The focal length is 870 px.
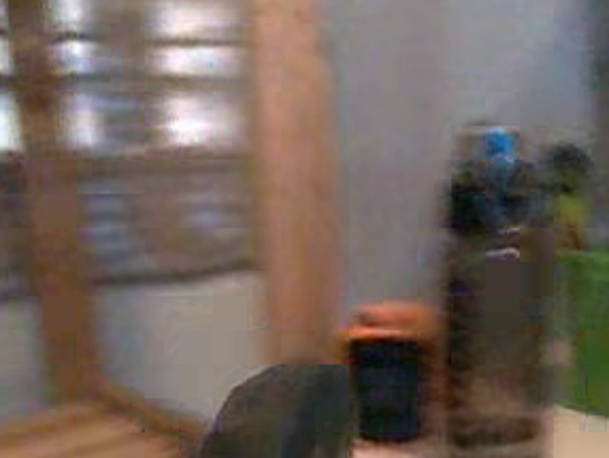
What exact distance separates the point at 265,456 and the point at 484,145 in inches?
18.37

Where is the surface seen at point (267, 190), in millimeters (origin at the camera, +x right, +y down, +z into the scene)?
(-25, -25, 616)

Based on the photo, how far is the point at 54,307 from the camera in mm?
942

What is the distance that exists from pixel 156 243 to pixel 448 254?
549 mm

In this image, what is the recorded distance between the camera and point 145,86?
0.97 meters

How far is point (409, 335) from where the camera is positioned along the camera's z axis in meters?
0.56

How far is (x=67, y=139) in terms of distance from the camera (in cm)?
93.8

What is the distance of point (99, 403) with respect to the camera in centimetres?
92.3

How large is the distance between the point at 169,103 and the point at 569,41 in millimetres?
430

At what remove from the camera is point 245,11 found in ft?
1.91

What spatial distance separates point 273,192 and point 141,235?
1.384 ft

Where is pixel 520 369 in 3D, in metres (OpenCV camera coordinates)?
(0.130, 0.085, 0.506)

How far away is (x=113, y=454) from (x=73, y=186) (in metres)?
0.30

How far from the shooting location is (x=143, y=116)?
3.220 feet

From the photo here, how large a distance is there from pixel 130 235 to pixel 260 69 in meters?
0.45

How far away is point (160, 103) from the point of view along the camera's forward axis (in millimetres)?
981

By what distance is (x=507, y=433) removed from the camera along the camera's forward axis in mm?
506

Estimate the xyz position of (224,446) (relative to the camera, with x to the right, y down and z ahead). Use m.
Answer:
(-0.007, 0.019, 0.074)
